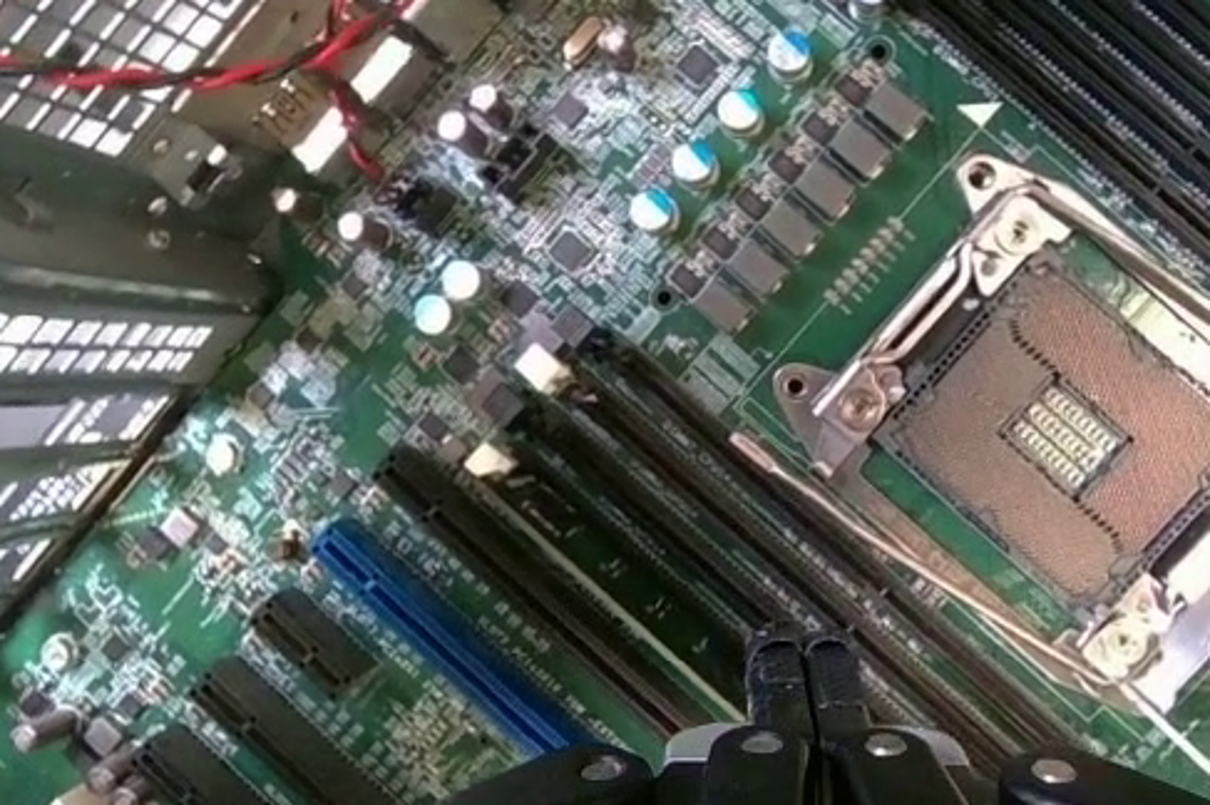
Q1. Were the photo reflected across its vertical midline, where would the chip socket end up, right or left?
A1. left

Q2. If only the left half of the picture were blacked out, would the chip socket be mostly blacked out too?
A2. no

